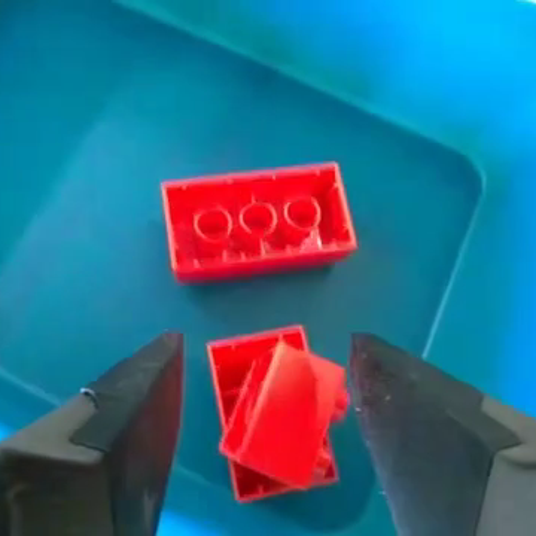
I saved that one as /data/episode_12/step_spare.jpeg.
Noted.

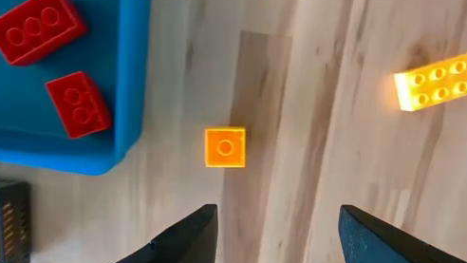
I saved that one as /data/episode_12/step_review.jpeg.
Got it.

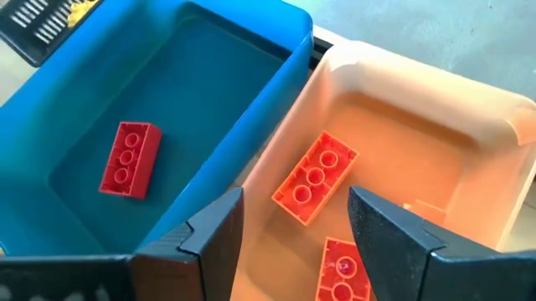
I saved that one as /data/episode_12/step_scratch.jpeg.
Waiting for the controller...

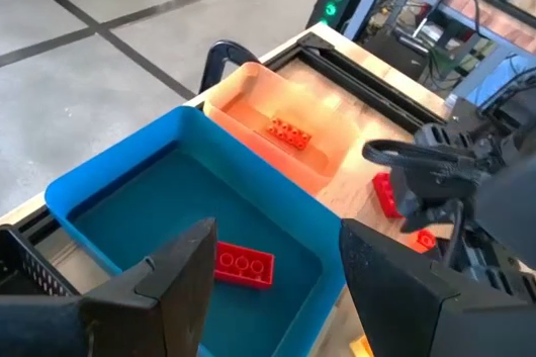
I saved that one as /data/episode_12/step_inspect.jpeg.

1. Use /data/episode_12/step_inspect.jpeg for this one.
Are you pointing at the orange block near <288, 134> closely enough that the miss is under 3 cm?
no
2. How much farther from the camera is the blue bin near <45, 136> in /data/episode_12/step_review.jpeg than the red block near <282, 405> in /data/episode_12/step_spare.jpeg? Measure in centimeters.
15.0 cm
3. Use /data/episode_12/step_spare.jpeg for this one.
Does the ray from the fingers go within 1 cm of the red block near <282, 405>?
no
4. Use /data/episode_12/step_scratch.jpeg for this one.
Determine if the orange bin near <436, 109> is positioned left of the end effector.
no
